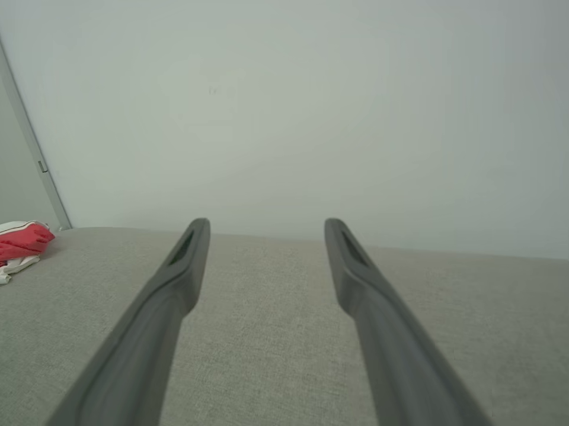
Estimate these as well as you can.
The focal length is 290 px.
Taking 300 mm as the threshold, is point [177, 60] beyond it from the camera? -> Yes.
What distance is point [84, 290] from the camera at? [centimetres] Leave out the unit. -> 37
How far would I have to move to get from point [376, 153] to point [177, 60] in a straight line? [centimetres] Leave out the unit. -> 47
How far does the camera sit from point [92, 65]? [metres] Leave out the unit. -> 0.67
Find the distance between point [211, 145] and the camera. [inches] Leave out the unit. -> 26
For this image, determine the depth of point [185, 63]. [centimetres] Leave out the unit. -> 61
